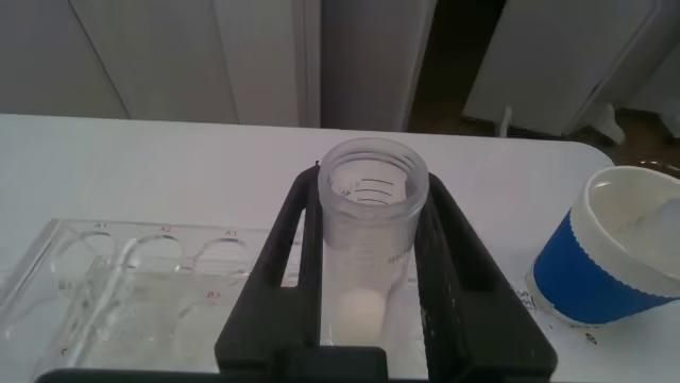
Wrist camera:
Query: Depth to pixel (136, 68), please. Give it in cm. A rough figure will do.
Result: 109 centimetres
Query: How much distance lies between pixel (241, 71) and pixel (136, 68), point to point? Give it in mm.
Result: 380 millimetres
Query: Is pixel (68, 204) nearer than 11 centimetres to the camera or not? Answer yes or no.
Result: No
